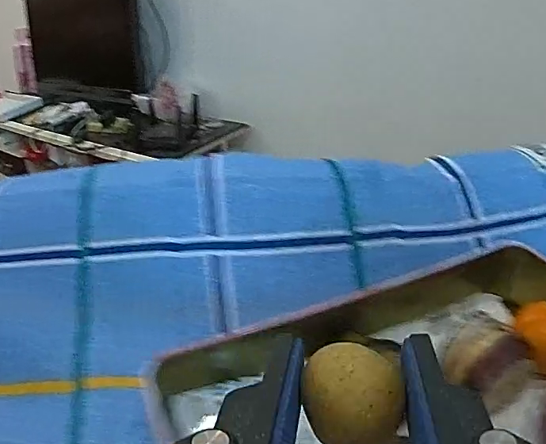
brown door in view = nope
yellow-brown round fruit pixel = (353, 396)
pixel (473, 106) depth value = 111.5 cm
closest to lens, the blue checked cloth @ (26, 296) or pixel (155, 99) = the blue checked cloth @ (26, 296)
pixel of the rectangular tin = (426, 290)
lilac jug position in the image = no lilac jug in view
pixel (427, 140)-to-pixel (230, 146) depth gap = 31.8 cm
